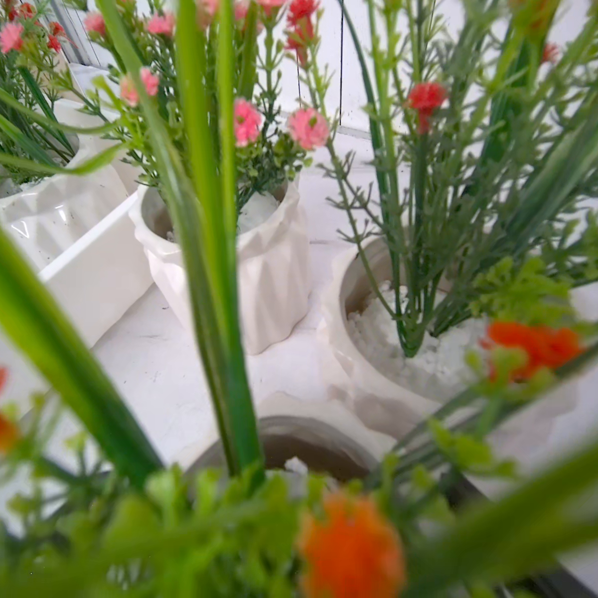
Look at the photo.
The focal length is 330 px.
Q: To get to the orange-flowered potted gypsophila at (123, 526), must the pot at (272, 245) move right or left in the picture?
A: Left
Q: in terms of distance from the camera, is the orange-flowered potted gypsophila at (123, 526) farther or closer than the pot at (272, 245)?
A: Closer
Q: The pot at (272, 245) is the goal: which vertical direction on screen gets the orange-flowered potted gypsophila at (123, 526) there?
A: Up
